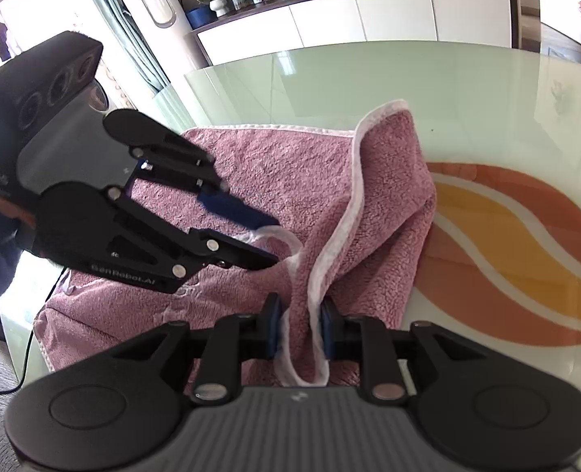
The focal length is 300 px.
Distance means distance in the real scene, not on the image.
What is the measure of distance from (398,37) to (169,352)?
163.5cm

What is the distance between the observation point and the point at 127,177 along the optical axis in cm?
14.4

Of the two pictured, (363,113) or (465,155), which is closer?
(465,155)

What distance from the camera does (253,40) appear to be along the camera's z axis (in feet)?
5.315

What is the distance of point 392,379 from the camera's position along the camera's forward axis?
0.060 metres

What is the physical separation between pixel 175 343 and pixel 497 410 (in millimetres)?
81

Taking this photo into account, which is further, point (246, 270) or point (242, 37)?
point (242, 37)

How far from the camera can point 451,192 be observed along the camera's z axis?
0.188 m

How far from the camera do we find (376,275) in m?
0.138

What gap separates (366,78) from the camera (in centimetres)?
32.3

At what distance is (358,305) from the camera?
0.433 ft

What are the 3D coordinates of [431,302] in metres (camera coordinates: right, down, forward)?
(0.077, 0.037, 0.151)

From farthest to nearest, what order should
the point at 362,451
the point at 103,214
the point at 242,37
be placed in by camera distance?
the point at 242,37 > the point at 103,214 > the point at 362,451

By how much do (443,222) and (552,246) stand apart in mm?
78

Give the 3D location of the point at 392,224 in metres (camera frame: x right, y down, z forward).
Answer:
(0.050, -0.006, 0.141)

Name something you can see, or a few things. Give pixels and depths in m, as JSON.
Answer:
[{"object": "table", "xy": [480, 103], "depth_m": 0.233}, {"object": "decal", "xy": [522, 246], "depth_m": 0.146}]

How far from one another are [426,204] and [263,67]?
1.357 ft

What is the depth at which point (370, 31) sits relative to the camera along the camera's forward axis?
4.108 ft
